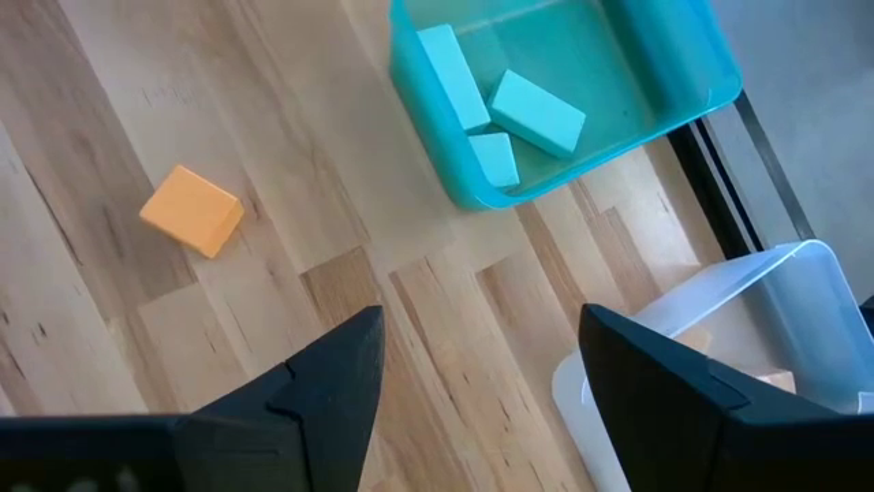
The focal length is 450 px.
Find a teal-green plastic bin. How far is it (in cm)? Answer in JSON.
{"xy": [567, 89], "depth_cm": 30.1}
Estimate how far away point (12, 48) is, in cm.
20.9
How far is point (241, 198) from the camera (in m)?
0.232
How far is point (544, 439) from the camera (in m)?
0.267
